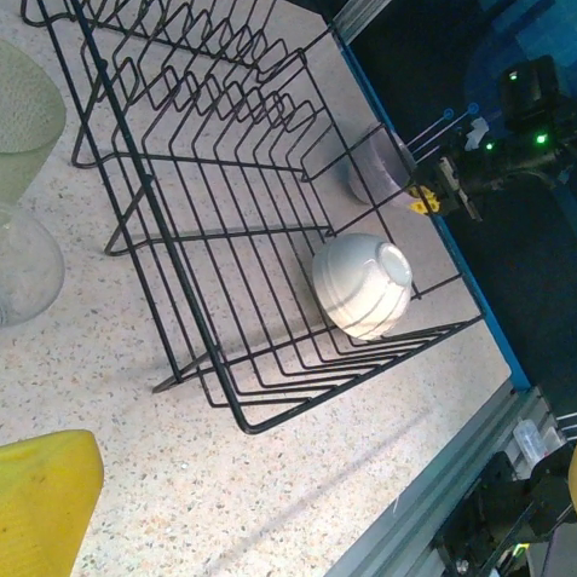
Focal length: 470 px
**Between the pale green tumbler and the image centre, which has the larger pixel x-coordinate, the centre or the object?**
the centre

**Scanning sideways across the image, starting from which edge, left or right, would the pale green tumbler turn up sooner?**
left

